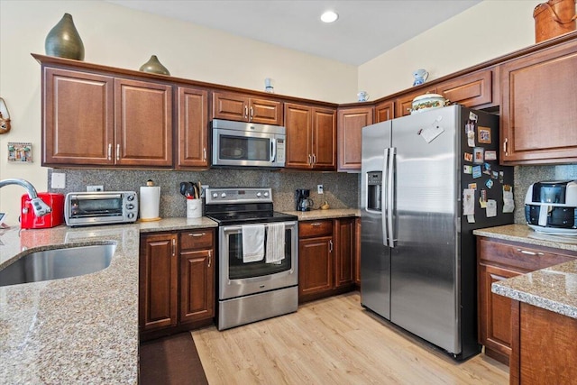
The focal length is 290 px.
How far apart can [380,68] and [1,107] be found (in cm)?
377

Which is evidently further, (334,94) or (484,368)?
(334,94)

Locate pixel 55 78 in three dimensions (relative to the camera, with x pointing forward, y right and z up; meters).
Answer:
(2.17, -1.73, 0.84)

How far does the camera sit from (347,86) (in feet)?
13.0

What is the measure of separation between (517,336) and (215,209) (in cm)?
251

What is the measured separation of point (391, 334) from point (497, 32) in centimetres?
274

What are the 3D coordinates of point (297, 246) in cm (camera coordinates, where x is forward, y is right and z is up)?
(283, 9, -52)

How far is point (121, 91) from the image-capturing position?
7.80 feet

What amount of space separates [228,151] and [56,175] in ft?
4.64

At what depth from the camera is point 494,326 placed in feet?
6.57

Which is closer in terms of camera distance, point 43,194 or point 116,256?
point 116,256

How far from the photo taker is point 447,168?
2066mm

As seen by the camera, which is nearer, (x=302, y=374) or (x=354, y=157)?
(x=302, y=374)

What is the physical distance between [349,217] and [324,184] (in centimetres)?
66

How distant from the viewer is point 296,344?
7.38 feet

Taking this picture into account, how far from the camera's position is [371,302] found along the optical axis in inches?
107

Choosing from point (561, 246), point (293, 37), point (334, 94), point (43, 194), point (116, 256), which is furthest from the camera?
point (334, 94)

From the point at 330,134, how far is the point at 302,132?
0.37 m

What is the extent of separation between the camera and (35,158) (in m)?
2.37

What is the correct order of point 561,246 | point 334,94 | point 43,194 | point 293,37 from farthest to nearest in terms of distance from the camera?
1. point 334,94
2. point 293,37
3. point 43,194
4. point 561,246

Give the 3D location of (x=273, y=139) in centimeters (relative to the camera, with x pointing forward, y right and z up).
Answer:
(295, -15, 54)

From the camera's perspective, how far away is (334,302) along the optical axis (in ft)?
9.95

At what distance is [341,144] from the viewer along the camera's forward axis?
337 centimetres
